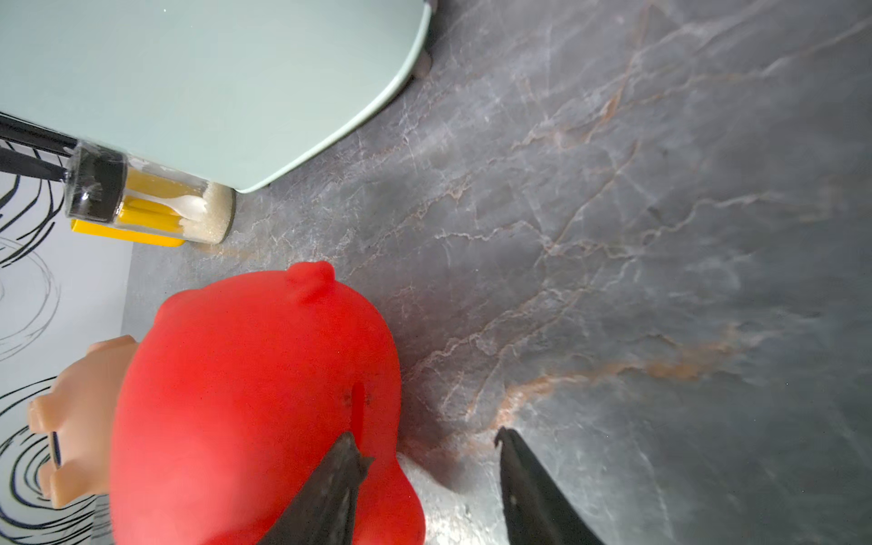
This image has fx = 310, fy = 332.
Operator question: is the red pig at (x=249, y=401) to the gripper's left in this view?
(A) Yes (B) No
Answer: A
